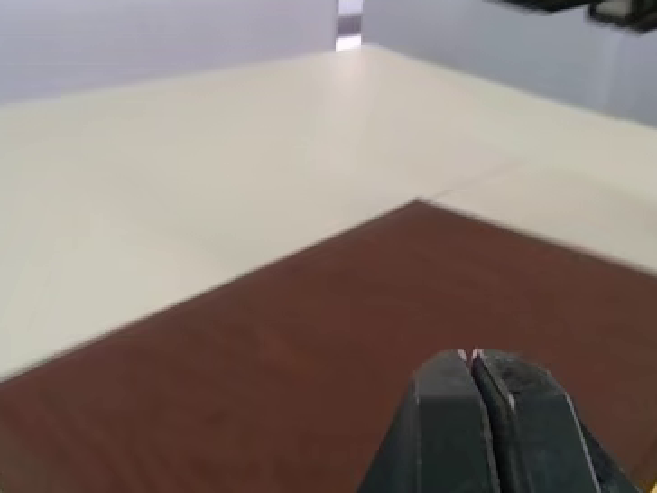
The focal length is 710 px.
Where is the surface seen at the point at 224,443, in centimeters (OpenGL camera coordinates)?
(-2.8, -5.4, -19.8)

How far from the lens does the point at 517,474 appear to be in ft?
0.209

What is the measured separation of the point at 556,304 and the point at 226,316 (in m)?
0.126

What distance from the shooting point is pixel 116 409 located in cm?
21.0

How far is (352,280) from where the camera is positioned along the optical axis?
280 millimetres

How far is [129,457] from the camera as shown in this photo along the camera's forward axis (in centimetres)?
19.4

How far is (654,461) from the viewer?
20.7cm

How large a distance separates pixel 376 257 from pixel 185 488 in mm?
140

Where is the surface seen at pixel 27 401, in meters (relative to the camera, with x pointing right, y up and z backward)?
(-0.086, -0.045, -0.212)

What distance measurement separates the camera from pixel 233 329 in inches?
9.68

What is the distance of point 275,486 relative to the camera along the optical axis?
0.185m

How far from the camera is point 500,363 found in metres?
0.081

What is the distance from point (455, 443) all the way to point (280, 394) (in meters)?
0.153

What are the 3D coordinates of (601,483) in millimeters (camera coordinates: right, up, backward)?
(26, -22, -64)

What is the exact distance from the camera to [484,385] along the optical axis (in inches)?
3.04

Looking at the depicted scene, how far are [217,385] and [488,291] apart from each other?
115 mm
